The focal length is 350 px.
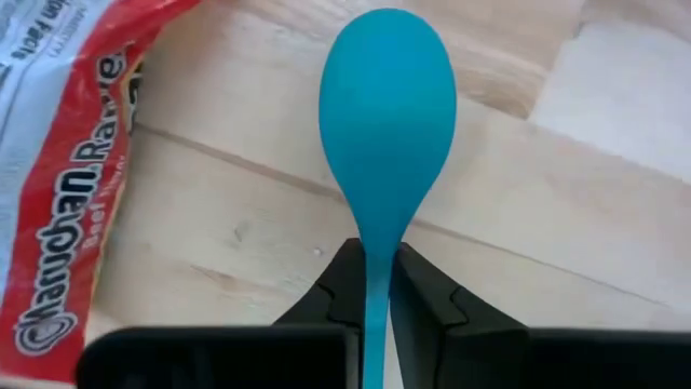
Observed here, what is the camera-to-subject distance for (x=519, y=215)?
0.404ft

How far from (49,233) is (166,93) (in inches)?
2.05

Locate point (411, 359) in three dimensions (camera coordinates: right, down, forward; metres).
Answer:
(0.014, 0.035, 0.075)

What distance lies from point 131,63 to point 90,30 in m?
0.012

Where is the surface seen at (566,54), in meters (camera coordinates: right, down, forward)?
(0.070, -0.045, 0.110)

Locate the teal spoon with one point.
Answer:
(385, 119)

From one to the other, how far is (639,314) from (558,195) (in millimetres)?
62

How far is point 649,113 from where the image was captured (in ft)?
0.375

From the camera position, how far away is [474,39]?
108 millimetres

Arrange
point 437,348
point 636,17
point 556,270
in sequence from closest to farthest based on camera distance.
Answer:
point 437,348 → point 636,17 → point 556,270

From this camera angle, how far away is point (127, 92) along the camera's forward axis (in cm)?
9.5

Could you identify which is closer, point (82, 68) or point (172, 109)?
point (82, 68)

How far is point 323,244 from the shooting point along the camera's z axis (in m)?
0.125

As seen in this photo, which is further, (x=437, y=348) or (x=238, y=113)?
(x=238, y=113)

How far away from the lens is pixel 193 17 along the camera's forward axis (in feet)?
0.349

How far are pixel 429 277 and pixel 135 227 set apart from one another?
10.4 cm

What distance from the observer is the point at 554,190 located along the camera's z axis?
121mm

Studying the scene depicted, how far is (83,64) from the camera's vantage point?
0.077 m

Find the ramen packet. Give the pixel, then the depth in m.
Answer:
(65, 162), 0.087 m
